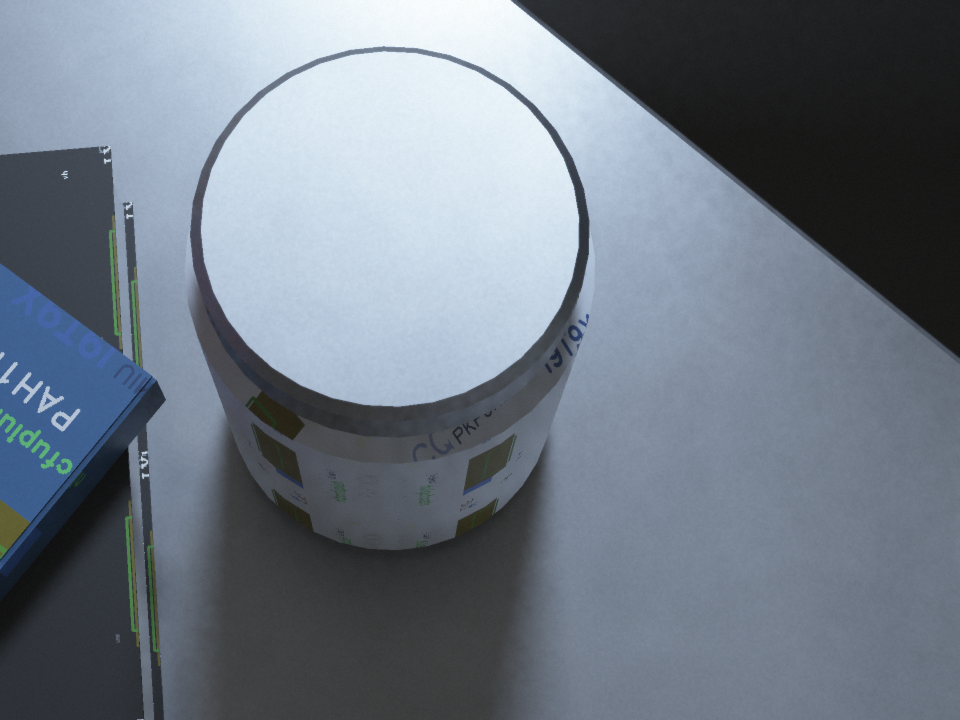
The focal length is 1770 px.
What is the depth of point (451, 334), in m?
0.288
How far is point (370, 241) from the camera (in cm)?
29.2
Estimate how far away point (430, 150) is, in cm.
29.7
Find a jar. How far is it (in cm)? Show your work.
Pixel: (390, 291)
Endpoints: (205, 358), (590, 230)
Apparent span = √((590 − 205)² + (358 − 230)²) = 406 px
True span ≈ 7.0 cm
Distance = focal length × true span ÷ apparent span = 1770 × 7.0 ÷ 406 = 30.5 cm
